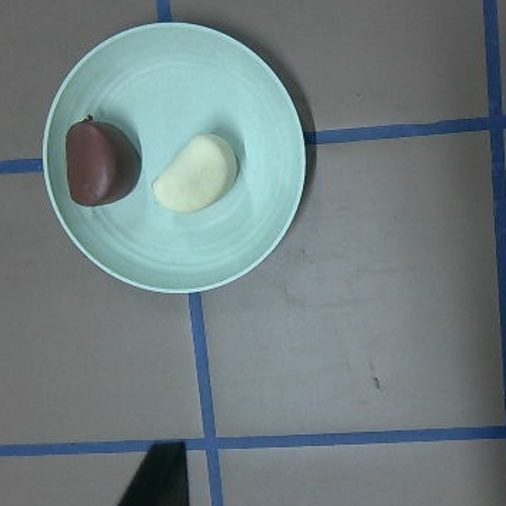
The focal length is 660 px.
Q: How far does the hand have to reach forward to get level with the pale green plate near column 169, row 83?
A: 36.2 centimeters
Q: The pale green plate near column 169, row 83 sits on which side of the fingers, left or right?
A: Left
